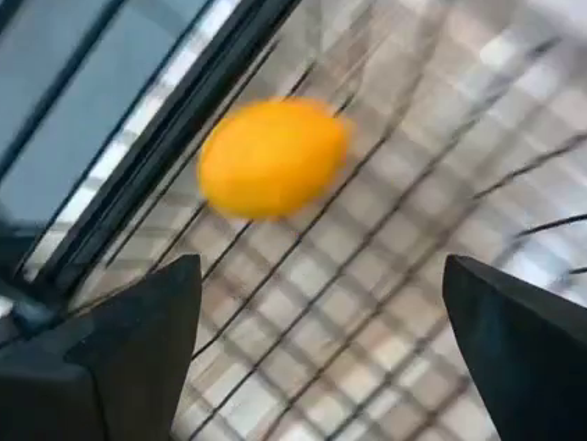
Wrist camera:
remaining gripper advance to the orange fruit seen at (274, 148): 0.100 m.
TCP correction for the orange fruit seen at (274, 148): Left: 0.014 m, then up: 0.006 m.
